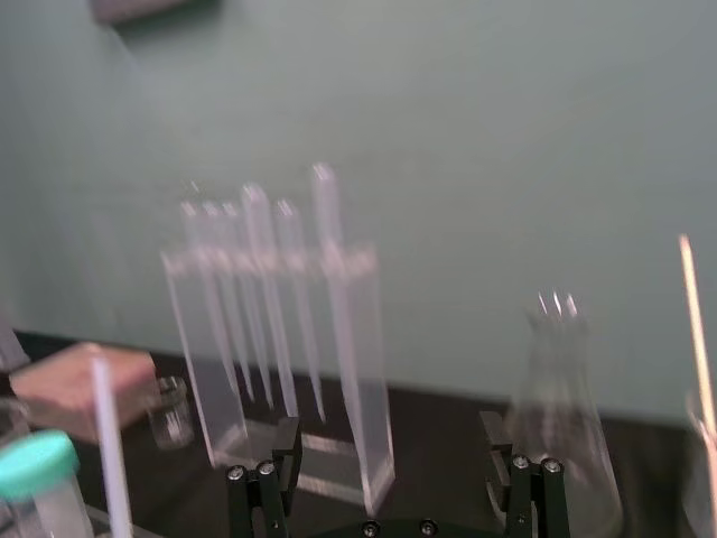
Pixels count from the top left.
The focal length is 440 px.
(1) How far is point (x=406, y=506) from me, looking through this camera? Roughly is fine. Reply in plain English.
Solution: Estimated at 314 millimeters.
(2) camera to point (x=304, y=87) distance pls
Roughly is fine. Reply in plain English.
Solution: It's about 683 millimeters away.
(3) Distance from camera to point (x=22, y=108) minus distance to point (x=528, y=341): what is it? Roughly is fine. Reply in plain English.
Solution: Depth difference is 289 millimeters.
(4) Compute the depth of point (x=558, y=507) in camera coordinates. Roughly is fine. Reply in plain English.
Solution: 135 millimeters or so.
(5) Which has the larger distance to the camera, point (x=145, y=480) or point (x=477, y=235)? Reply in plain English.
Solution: Farther: point (x=477, y=235)
